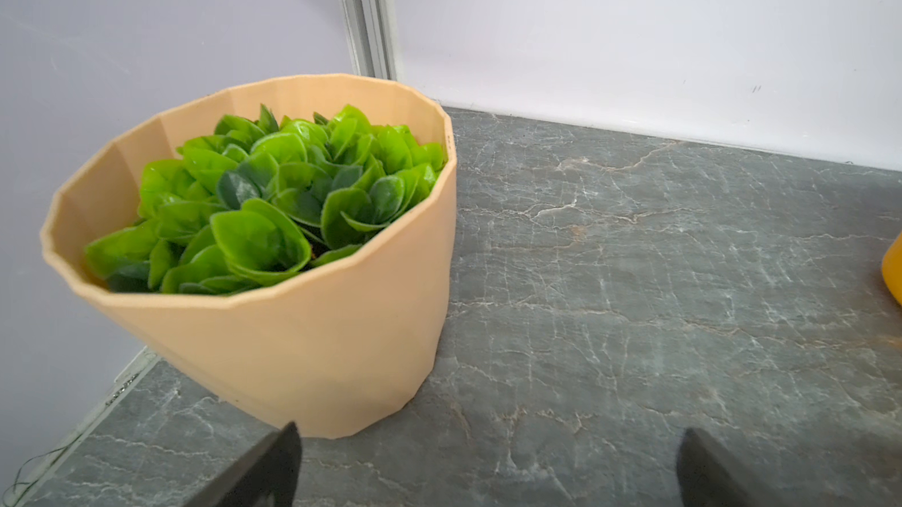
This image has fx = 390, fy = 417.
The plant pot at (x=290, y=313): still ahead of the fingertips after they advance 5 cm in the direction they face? no
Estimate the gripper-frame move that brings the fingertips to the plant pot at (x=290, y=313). 2.0 in left, 0.9 in up, 0.9 in forward
